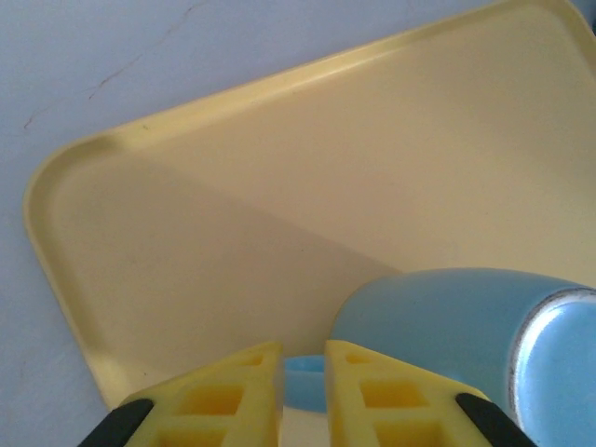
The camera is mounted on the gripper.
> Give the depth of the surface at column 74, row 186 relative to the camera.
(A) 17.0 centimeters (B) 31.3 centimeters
(A)
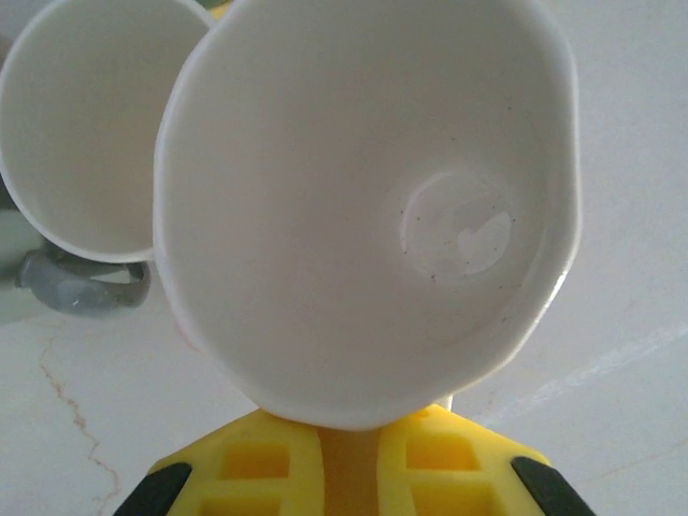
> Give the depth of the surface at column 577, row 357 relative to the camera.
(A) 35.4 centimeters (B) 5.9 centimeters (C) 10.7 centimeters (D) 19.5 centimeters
(D)
